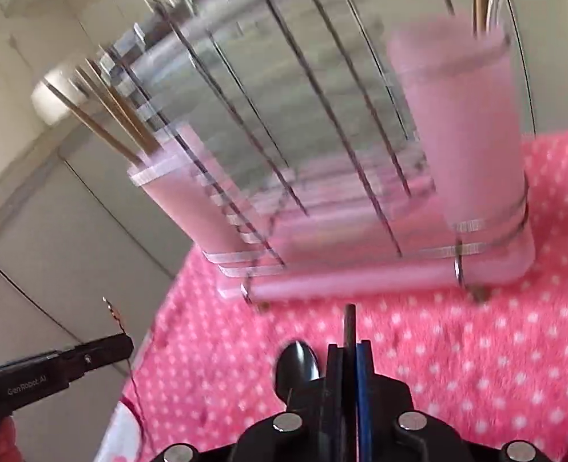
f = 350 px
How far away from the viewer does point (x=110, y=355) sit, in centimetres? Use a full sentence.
Looking through the camera, point (x=110, y=355) is about 21.3 cm away.
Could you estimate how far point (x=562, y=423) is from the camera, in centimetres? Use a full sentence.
Relative to the camera, point (x=562, y=423) sits at a depth of 12.3 cm.
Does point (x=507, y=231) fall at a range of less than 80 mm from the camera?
no
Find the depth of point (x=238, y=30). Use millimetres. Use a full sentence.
The depth of point (x=238, y=30) is 882 mm.
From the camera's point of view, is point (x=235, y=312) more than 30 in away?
no
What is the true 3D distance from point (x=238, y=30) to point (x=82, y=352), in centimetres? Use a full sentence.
The actual distance between point (x=238, y=30) and point (x=82, y=352) is close to 94.0 cm.
